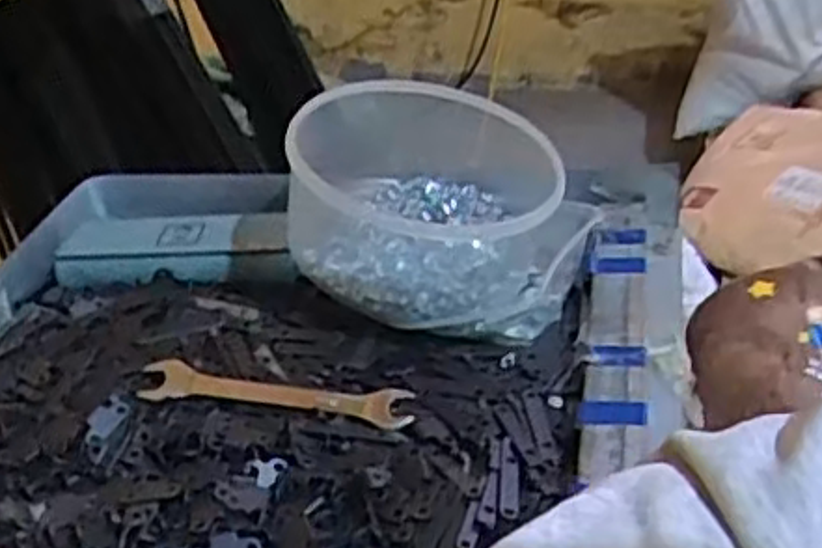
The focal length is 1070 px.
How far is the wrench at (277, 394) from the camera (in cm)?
54.9
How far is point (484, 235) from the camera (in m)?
0.567
